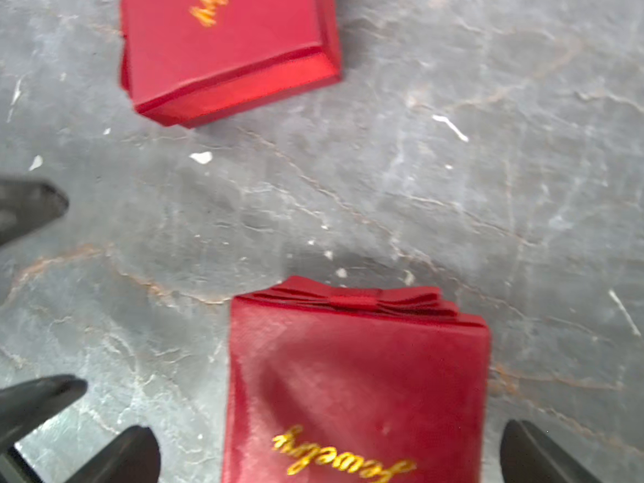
Ignoring sideways offset, the shut red jewelry box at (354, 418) is ahead of the fingertips along the approach axis by 1.4 cm.
The lateral shift required before the jaws line up with the shut red jewelry box is 0.7 cm right.
